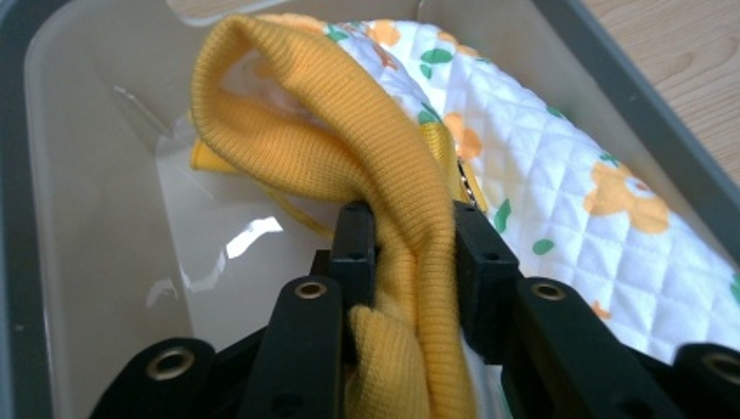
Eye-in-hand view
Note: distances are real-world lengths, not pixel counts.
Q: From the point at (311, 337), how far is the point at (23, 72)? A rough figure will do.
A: 15 cm
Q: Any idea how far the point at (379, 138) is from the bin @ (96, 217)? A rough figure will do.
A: 12 cm
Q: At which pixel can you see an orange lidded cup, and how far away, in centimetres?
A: No orange lidded cup in this image
